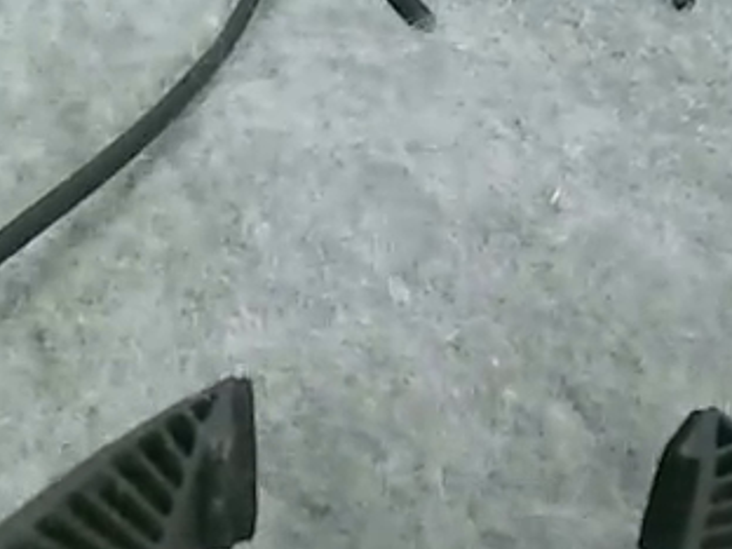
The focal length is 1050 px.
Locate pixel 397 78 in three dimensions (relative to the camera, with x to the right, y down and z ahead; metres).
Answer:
(0.006, -0.038, 0.202)

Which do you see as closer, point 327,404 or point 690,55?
point 327,404

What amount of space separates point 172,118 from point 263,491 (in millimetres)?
66

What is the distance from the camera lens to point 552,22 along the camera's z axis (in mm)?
217

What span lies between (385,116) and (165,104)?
42 millimetres

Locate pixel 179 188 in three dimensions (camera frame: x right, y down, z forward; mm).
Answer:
(-33, -15, 183)

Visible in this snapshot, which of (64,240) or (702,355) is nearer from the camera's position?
(64,240)

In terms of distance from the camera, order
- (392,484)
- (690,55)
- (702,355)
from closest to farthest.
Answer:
(392,484)
(702,355)
(690,55)

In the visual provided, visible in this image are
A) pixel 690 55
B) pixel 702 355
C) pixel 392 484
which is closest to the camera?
pixel 392 484

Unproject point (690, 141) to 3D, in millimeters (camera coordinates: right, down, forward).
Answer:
(66, -27, 215)

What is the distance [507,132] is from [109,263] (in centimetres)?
8.0

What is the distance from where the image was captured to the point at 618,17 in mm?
222

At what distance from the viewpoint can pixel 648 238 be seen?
203 mm

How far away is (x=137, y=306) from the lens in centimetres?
17.4

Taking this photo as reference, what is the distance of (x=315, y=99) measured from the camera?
0.644 feet

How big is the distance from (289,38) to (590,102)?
0.062 meters

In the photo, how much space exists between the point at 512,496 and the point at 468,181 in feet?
0.190

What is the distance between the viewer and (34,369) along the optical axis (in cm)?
16.6

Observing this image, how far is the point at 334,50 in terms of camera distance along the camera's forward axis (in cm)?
20.1

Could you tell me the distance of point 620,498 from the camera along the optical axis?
0.599ft

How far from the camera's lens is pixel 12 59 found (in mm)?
184

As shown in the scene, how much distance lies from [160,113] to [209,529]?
8.9cm

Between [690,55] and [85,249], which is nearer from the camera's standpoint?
[85,249]
